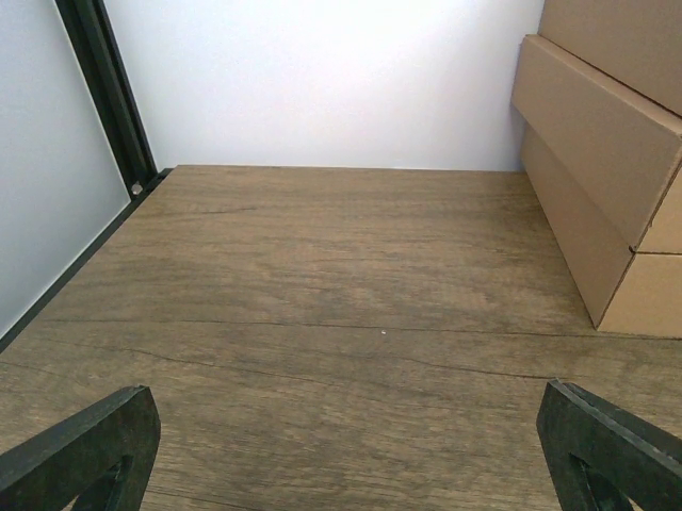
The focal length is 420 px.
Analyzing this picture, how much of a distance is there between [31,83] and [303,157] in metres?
0.26

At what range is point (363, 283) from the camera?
300 mm

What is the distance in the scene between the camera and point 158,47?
424mm

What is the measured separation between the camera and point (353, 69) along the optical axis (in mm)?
420

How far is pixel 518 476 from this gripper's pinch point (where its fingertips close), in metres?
0.14

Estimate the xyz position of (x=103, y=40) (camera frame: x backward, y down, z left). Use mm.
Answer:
(-406, -215, 238)

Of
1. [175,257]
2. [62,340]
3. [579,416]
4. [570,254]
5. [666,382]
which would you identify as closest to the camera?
[579,416]

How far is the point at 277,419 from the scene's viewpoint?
215 mm

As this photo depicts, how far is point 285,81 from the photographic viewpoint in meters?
0.43

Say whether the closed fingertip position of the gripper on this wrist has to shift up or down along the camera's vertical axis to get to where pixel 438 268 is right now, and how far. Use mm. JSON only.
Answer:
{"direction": "up", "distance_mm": 27}

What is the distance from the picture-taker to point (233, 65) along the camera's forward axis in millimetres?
427

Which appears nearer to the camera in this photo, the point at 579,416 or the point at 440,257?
the point at 579,416

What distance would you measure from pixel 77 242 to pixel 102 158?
100 millimetres

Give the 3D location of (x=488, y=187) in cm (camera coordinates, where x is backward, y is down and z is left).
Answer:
(-41.1, -7.0, -14.1)

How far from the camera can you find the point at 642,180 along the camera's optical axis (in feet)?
0.68

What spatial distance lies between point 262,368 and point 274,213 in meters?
0.17

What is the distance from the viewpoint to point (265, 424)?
21.3 centimetres

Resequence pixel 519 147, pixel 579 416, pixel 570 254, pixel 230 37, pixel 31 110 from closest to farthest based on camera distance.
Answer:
pixel 579 416 → pixel 570 254 → pixel 31 110 → pixel 230 37 → pixel 519 147

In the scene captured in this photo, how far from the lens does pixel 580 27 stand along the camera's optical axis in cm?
29.9

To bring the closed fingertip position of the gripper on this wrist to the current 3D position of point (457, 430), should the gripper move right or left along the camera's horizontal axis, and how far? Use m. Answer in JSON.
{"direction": "right", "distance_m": 0.056}

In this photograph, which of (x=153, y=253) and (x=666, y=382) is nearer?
(x=666, y=382)

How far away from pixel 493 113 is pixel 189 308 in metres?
0.35

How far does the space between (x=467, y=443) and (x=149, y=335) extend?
0.20 metres

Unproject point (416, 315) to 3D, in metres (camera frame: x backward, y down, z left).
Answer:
(-0.273, 0.037, -0.046)

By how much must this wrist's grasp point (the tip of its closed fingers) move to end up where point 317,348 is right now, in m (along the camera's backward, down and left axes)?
(-0.158, 0.020, 0.018)

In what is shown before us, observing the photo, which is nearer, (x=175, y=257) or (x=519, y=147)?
(x=175, y=257)

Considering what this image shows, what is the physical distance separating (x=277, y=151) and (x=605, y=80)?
1.076ft
